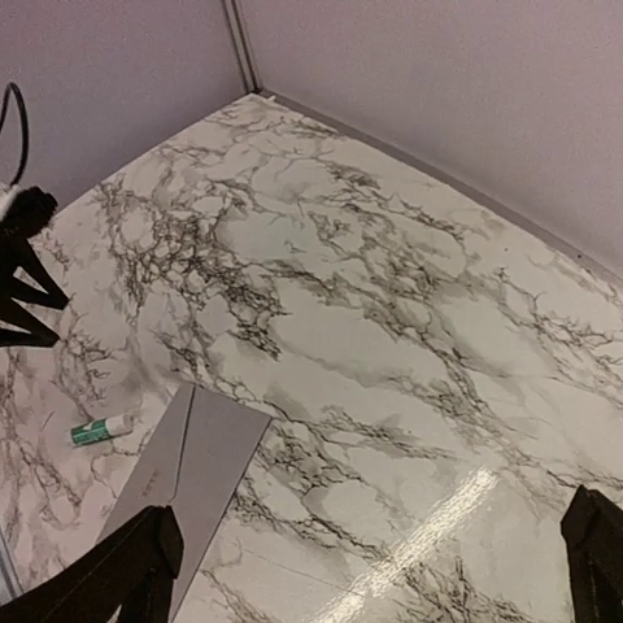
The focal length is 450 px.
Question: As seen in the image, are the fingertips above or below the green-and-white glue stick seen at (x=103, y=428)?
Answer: below

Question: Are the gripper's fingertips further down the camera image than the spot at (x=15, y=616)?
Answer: no

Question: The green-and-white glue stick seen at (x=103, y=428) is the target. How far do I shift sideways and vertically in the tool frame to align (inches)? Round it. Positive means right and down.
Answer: [-11, 8]

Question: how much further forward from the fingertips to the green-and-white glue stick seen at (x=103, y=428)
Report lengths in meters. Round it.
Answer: 0.25

